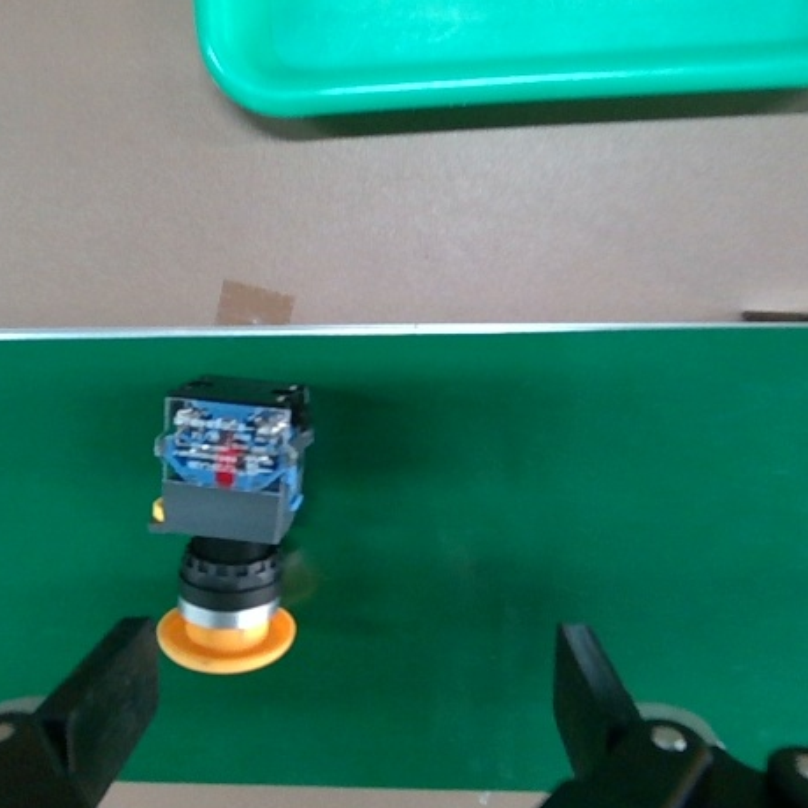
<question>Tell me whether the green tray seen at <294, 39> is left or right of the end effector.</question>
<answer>I'd say left.</answer>
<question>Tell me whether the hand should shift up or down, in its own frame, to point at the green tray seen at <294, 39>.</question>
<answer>You'd move up.</answer>
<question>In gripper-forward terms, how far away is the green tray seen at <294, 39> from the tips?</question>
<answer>Still 10.9cm.</answer>
